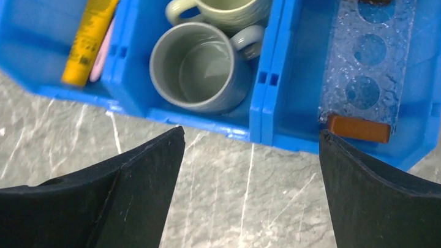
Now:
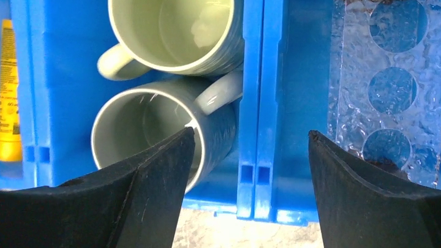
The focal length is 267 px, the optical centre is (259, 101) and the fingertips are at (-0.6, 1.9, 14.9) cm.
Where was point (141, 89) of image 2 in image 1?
[196, 23]
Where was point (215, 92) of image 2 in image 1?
[244, 34]
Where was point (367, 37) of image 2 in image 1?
[355, 11]
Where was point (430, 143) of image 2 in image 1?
[394, 89]
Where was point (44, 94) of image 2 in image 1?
[134, 12]
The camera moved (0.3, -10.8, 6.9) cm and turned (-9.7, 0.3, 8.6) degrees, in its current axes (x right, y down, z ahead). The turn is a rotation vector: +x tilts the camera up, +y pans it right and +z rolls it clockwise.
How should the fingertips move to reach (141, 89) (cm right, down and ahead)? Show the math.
In image 1: (196, 23)
Lens distortion: small
Corrected for the turn = (196, 23) rotated by (9.7, -0.3, -8.6) degrees = (175, -18)
Disparity in y = -18 - 89 = -107 px
Pixels from centre = -18 - 101 = -119 px
Depth = (focal length × move down - pixels from centre × move ahead) / disparity = (267 × (-10.8) - (-119) × 6.9) / (-107) = (-2883.6 - (-821.1)) / (-107) = -2062.5 / (-107) = 19.3 cm
Right of the camera = (x - centre x) × depth / focal length = (141 - 259) × 19.3 / 267 = -8.5 cm
Down from the camera = (y - centre y) × depth / focal length = (89 - 101) × 19.3 / 267 = -0.9 cm
Offset = (right, down, depth) - fingertips = (-8.5, -0.9, 19.3) - (-0.6, 1.9, 14.9) = (-7.9, -2.8, 4.4) cm
Between the fingers? no
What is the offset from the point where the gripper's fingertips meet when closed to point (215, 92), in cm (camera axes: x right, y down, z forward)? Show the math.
In image 1: (244, 34)
Lens distortion: small
Corrected for the turn = (244, 34) rotated by (9.7, -0.3, -8.6) degrees = (228, -13)
Disparity in y = -13 - 92 = -105 px
Pixels from centre = -13 - 101 = -114 px
Depth = (focal length × move down - pixels from centre × move ahead) / disparity = (267 × (-10.8) - (-114) × 6.9) / (-105) = (-2883.6 - (-786.6)) / (-105) = -2097 / (-105) = 20.0 cm
Right of the camera = (x - centre x) × depth / focal length = (215 - 259) × 20.0 / 267 = -3.3 cm
Down from the camera = (y - centre y) × depth / focal length = (92 - 101) × 20.0 / 267 = -0.7 cm
Offset = (right, down, depth) - fingertips = (-3.3, -0.7, 20.0) - (-0.6, 1.9, 14.9) = (-2.7, -2.6, 5.1) cm
Between the fingers? no
